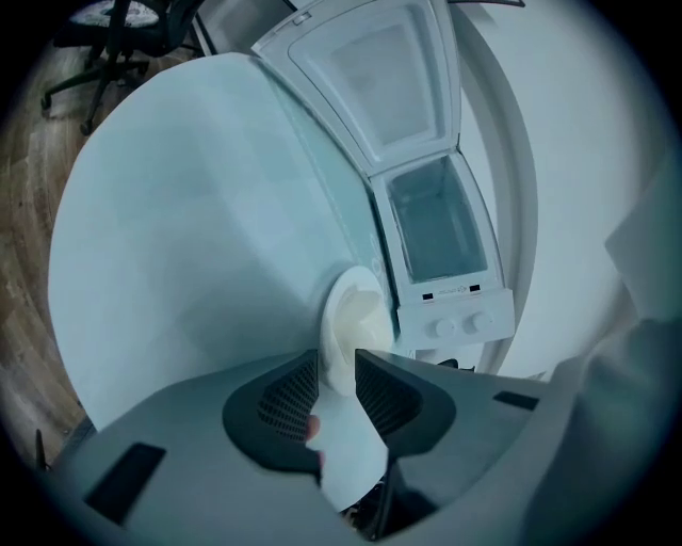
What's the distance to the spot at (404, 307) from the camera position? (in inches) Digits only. 13.0
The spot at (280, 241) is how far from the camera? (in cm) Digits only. 11.3
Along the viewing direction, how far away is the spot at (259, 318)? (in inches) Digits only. 3.4
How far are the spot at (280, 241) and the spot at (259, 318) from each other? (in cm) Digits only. 5.7
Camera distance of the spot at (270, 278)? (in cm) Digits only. 9.8
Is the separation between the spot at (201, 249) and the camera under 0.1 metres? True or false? true
